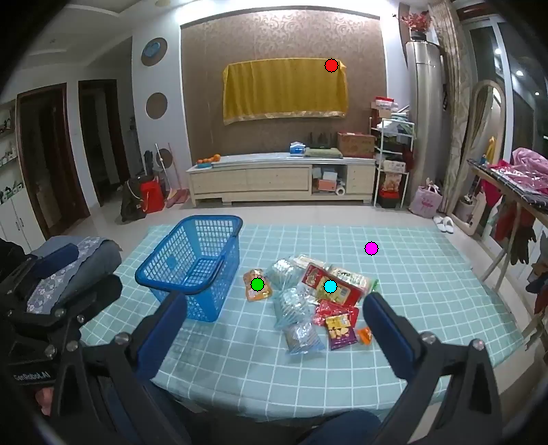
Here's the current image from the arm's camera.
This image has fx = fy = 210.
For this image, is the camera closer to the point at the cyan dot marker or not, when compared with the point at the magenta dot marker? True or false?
True
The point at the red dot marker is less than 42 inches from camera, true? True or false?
False
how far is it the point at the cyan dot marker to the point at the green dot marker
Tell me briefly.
Estimated: 7 inches.
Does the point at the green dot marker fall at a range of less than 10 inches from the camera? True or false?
False
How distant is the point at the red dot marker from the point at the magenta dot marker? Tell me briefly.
~70 inches
